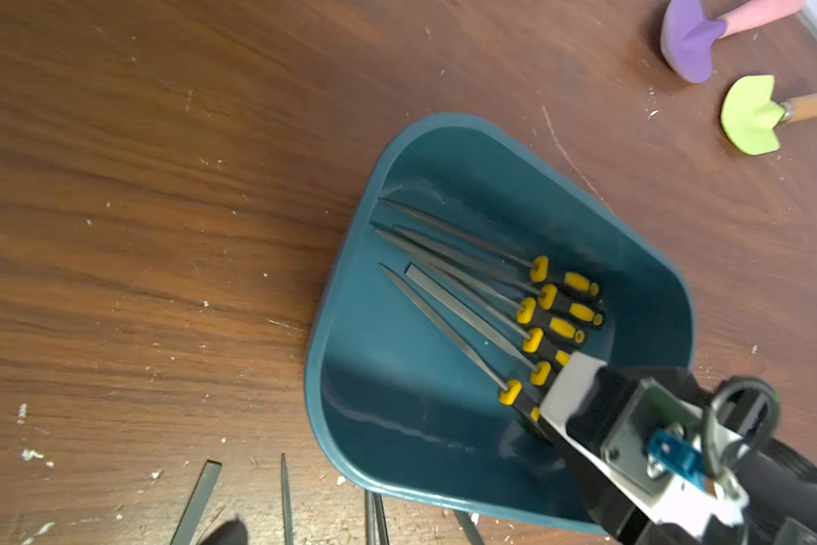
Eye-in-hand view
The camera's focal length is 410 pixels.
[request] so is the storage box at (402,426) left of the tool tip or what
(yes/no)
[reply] Yes.
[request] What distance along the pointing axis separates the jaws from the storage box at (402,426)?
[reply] 12.7 cm.
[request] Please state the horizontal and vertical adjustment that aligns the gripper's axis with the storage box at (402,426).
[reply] 2.4 cm to the left, then 9.1 cm down.
